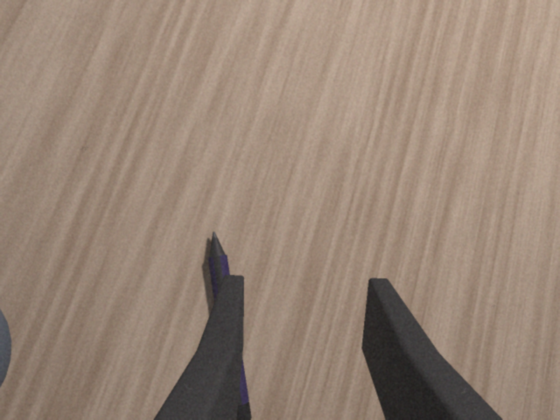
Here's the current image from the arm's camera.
Range to the point at 305,156? Answer in a sentence. -> I'd estimate 0.238 m.
Range to the point at 15,156? Answer in a sentence. -> I'd estimate 0.190 m.
Range to the point at 281,202? Answer in a sentence. -> I'd estimate 0.230 m.
Range to the point at 500,117? Answer in a sentence. -> I'd estimate 0.292 m.
Range to the point at 269,57? Answer in a sentence. -> I'd estimate 0.239 m.
Range to the point at 122,164? Answer in a sentence. -> I'd estimate 0.205 m.
Determine the distance from the point at 437,62 to the point at 500,117. Tell me briefly. -> roughly 0.056 m
What's the camera's distance to the point at 437,62? Answer in a sentence. -> It's about 0.279 m away.
